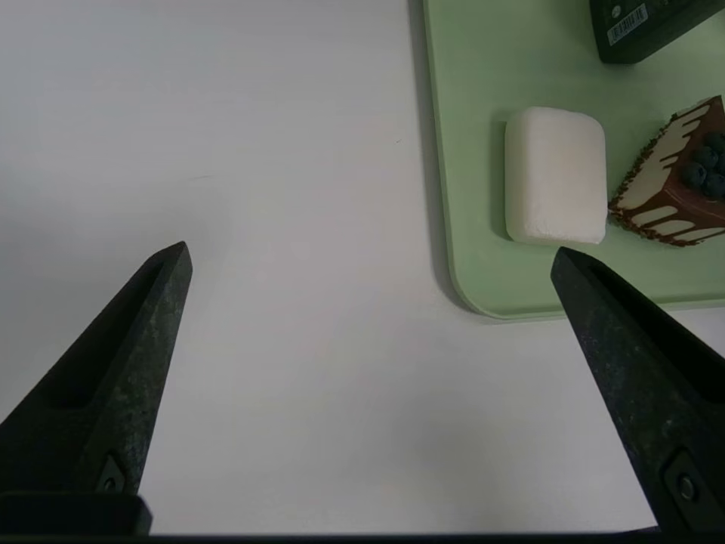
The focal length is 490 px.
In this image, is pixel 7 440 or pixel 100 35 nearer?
pixel 7 440

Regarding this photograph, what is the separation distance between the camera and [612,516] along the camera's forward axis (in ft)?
1.040

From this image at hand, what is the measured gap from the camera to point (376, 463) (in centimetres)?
28.0

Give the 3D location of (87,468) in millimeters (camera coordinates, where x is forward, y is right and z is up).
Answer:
(65, -39, -28)

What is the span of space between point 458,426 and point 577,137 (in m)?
0.195

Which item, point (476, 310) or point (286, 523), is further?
point (476, 310)

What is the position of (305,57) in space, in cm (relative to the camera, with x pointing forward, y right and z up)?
(30.4, -3.6, 13.5)

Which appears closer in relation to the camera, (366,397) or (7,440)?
(7,440)

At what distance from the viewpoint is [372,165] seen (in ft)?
1.003

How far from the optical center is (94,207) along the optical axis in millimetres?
257

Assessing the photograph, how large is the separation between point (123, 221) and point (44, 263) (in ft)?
0.149

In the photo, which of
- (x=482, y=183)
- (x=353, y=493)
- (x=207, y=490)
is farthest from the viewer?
(x=482, y=183)

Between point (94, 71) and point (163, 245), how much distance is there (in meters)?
0.108

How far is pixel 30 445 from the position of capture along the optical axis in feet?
0.212

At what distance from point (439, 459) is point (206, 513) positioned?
0.135m

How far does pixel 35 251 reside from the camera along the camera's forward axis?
246 mm

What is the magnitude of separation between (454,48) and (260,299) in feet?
0.697

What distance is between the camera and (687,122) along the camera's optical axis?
0.335 metres

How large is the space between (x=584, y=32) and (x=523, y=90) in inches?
2.95

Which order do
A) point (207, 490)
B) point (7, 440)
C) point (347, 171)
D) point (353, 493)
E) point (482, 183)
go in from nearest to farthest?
point (7, 440) < point (207, 490) < point (353, 493) < point (347, 171) < point (482, 183)

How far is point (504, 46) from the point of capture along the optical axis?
34.3cm

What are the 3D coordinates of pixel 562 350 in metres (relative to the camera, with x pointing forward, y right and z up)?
(0.324, 0.129, -0.051)

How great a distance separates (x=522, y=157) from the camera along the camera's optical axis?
307 millimetres
